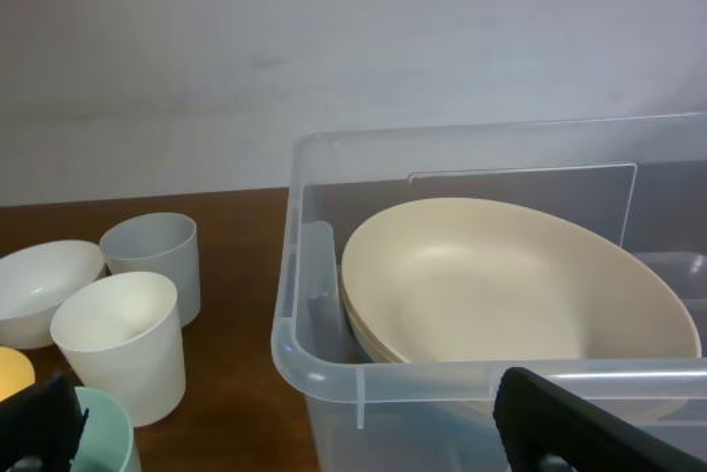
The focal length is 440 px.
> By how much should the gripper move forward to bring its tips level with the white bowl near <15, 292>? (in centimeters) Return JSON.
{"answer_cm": 27.3}
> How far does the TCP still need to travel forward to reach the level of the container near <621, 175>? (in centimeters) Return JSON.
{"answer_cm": 28.1}
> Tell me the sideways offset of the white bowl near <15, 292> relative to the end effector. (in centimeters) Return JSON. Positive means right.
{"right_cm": -26.3}
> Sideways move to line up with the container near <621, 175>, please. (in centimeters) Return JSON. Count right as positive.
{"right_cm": 27.7}
